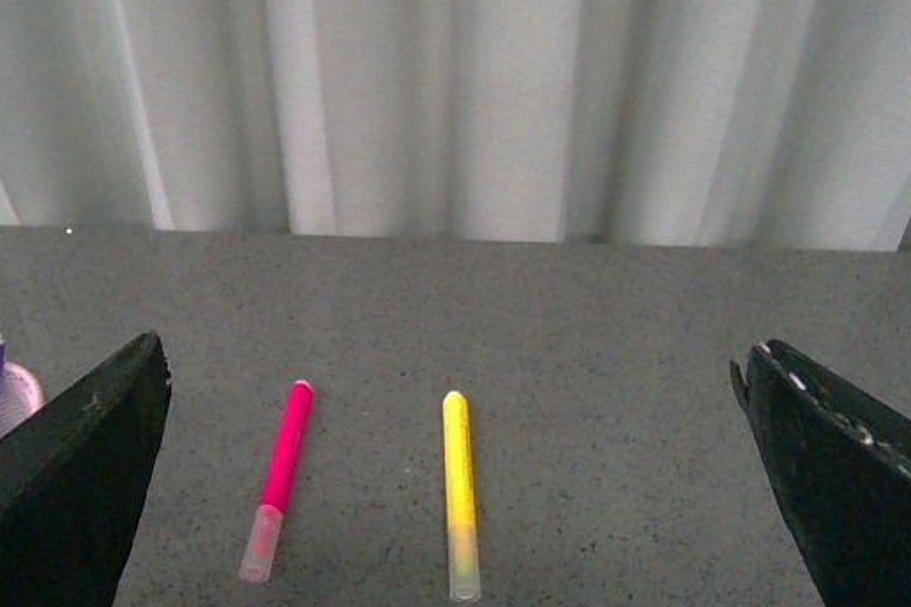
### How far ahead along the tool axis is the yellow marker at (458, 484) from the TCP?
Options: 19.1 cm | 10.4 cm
19.1 cm

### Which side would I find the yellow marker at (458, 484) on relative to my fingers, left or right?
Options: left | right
right

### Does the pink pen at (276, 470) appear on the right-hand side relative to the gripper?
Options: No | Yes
No

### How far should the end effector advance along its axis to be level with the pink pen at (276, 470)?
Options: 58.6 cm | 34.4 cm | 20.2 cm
20.2 cm

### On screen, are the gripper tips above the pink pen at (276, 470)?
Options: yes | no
yes

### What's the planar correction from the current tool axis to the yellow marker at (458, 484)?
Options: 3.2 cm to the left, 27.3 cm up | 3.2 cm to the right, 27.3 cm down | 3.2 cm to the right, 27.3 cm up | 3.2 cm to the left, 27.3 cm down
3.2 cm to the right, 27.3 cm down

